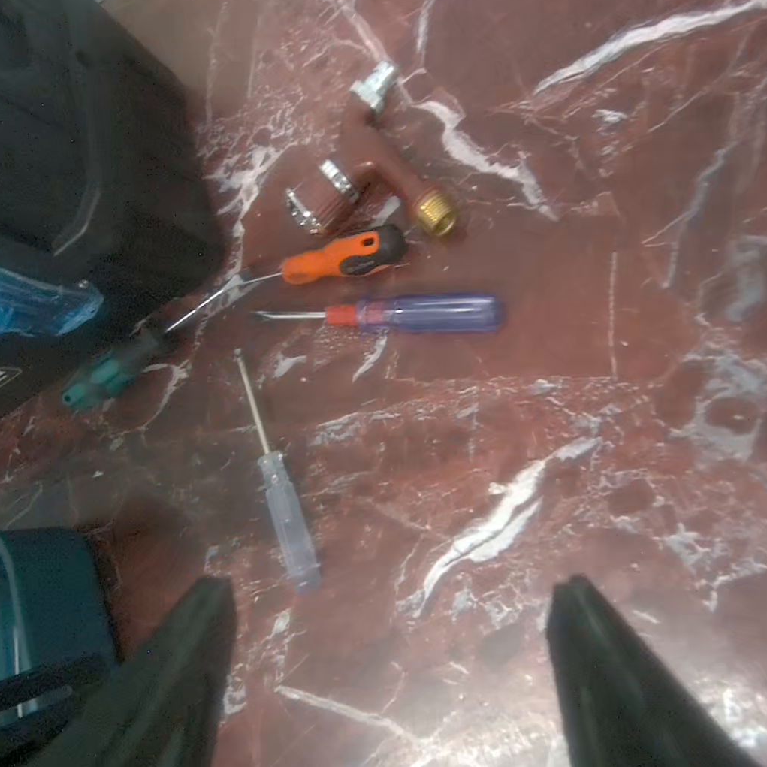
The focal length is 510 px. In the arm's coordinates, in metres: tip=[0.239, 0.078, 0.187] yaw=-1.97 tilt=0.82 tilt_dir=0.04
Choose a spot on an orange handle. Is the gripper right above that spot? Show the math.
Orange handle: pixel (366, 252)
Spot straight below the gripper: (538, 514)
Error right in the image ≈ -0.083 m
Error up in the image ≈ 0.131 m
Image right, in the arm's axes = (cos(yaw), sin(yaw)) = (cos(-1.97), sin(-1.97)) = (-0.389, -0.921)
Image up, in the arm's axes = (-sin(yaw), cos(yaw)) = (0.921, -0.389)
Move = error right × image right + error up × image up = -0.083 × (-0.389, -0.921) + 0.131 × (0.921, -0.389) = (0.153, 0.025) m
Target = tip + move = (0.239, 0.078) + (0.153, 0.025) = (0.392, 0.103) m
Length of the move = √(0.153² + 0.025²) = 0.155 m
Lined up (within 0.02 m)? 0.155 ≥ 0.02, so no
